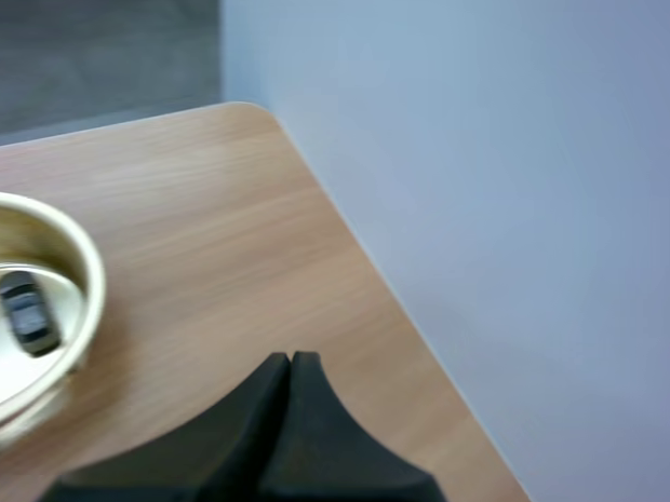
What is the distance between the camera and point 373,407? Tell me briefly. Looks like 36.5 cm.
Range to point 256,390? Tell me briefly. 8.9 cm.
Does point 146,77 or point 409,107 sit farther from the camera? Tell me briefly. That would be point 146,77.
Point 146,77 from point 409,107, distance? Tell me briefly. approx 154.4 cm
What's the distance to point 654,245 from the camera position? Tell me briefly. 19.0 cm.
What's the range from the camera to point 494,116? Tell me briefly. Depth: 23.5 cm.
Work out how far point 378,42 is from the camera's viewpoint. Tell me briefly. Estimated at 29.2 cm.
